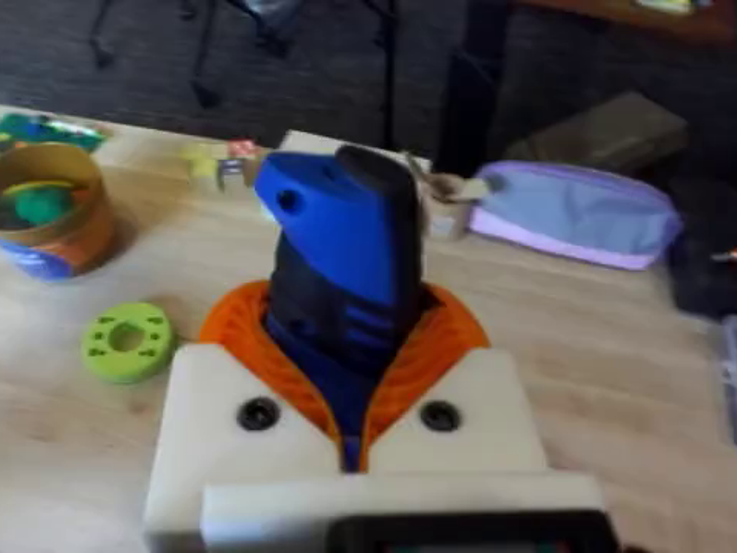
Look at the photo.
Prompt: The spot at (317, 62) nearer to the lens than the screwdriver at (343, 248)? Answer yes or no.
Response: No.

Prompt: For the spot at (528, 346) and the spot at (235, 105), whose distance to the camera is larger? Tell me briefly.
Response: The spot at (235, 105).

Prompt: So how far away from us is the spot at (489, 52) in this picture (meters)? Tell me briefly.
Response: Close to 1.476 m.

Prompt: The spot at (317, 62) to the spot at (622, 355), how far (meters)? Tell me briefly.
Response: Approximately 2.281 m.

